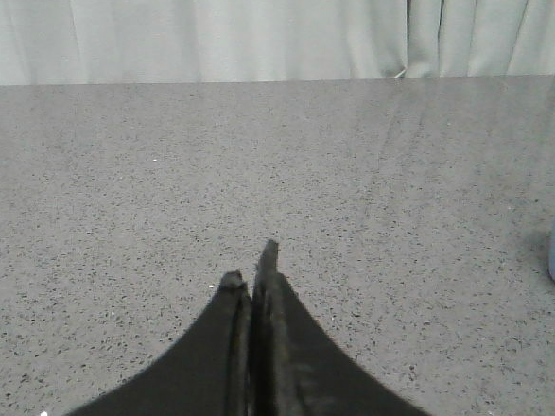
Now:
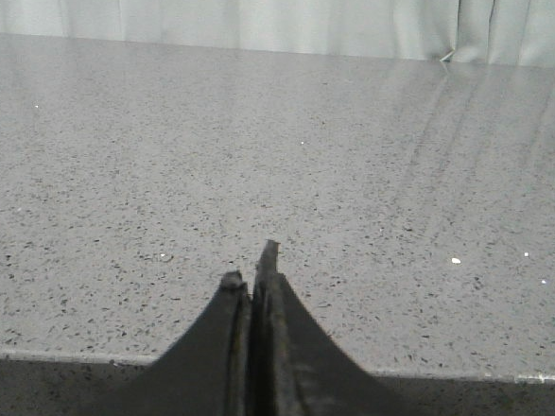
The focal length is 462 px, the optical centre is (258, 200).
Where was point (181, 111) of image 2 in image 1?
[149, 180]
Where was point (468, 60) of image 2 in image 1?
[420, 76]
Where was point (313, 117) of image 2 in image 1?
[274, 174]
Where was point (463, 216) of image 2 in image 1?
[406, 290]
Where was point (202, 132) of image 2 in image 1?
[171, 208]
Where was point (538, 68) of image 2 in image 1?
[486, 78]
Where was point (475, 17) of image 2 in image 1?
[423, 35]
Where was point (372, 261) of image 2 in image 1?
hidden
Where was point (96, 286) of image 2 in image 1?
out of view
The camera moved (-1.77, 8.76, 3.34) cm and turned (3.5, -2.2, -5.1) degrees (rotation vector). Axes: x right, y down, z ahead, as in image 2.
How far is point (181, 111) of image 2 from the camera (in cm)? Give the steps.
Match in image 1: (149, 180)
Lens distortion: small
With the camera's turn undone = (149, 180) rotated by (-3.5, 2.2, 5.1) degrees = (169, 200)
Shift in y = 200 − 111 = 89 px
Pixels from centre = 200 − 200 = 0 px
Depth = (focal length × move down − pixels from centre × move ahead) / shift = (462 × 8.76 − 0 × 3.34) / 89 = (4047.12 − 0) / 89 = 4047.12 / 89 = 45.5 cm
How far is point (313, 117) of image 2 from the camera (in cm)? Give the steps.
Match in image 1: (274, 174)
Lens distortion: small
With the camera's turn undone = (274, 174) rotated by (-3.5, 2.2, 5.1) degrees = (293, 205)
Shift in y = 205 − 117 = 88 px
Pixels from centre = 205 − 200 = 5 px
Depth = (focal length × move down − pixels from centre × move ahead) / shift = (462 × 8.76 − 5 × 3.34) / 88 = (4047.12 − 16.7) / 88 = 4030.42 / 88 = 45.8 cm
